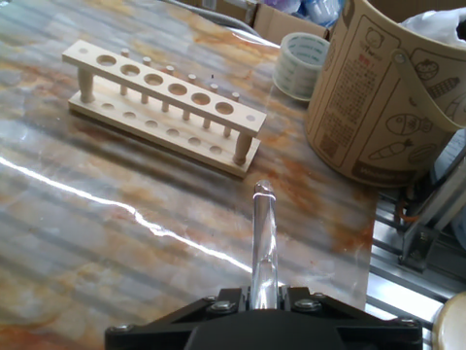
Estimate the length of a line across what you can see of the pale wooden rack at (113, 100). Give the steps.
Physical size ≈ 23.4 cm
Opposite edges: (77, 70), (260, 143)
Size in pixels = √((260 - 77)² + (143 - 70)²) = 197 px
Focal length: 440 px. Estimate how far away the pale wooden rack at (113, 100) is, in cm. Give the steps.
Depth = focal length · physical size / size in pixels = 440 · 23.4 / 197 = 52.3 cm
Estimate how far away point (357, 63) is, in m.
0.496
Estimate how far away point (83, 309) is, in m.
0.395
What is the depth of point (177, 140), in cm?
54.5
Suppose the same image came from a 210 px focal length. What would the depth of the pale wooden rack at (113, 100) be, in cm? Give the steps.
Depth = focal length · physical size / size in pixels = 210 · 23.4 / 197 = 24.9 cm
